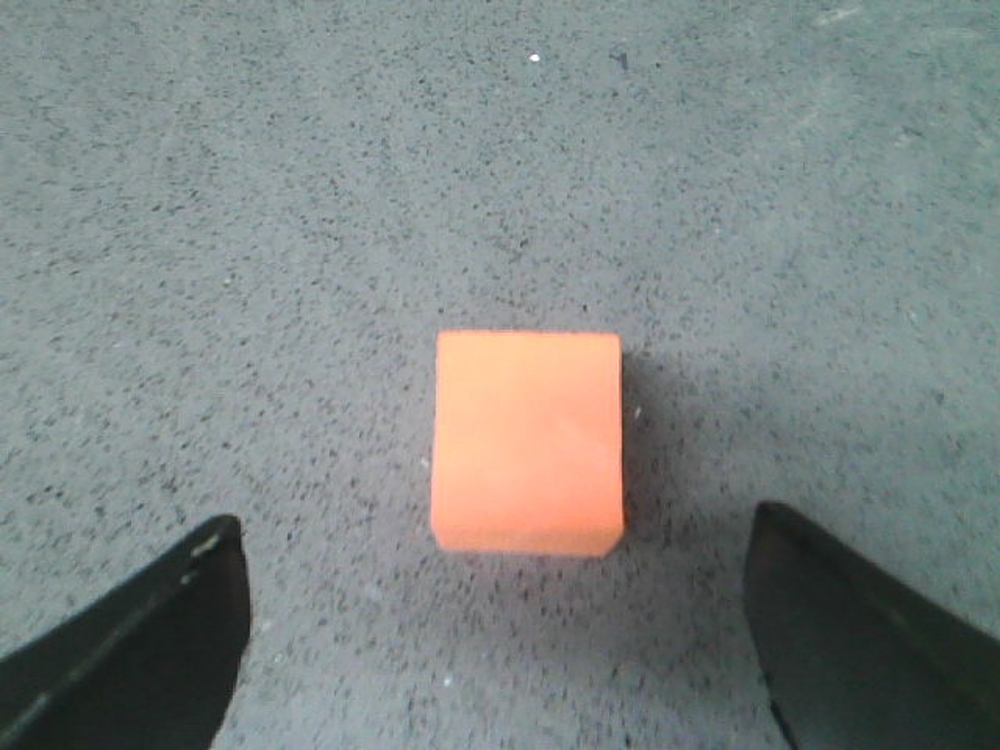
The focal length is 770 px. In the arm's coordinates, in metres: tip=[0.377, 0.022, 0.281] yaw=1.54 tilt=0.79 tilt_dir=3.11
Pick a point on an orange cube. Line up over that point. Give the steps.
Orange cube: pixel (525, 480)
Spot straight below the gripper: (514, 648)
Error right in the picture ≈ 0.005 m
Error up in the picture ≈ 0.042 m
Picture right, in the arm's axes = (cos(yaw), sin(yaw)) = (cos(1.54), sin(1.54)) = (0.031, 1.000)
Picture up, in the arm's axes = (-sin(yaw), cos(yaw)) = (-1.000, 0.031)
Move = error right × picture right + error up × picture up = 0.005 × (0.031, 1.000) + 0.042 × (-1.000, 0.031) = (-0.042, 0.006) m
Target = tip + move = (0.377, 0.022) + (-0.042, 0.006) = (0.335, 0.028) m
Distance to move = √((-0.042)² + 0.006²) = 0.042 m
Lined up before moving (within 0.02 m)? 0.042 ≥ 0.02, so no
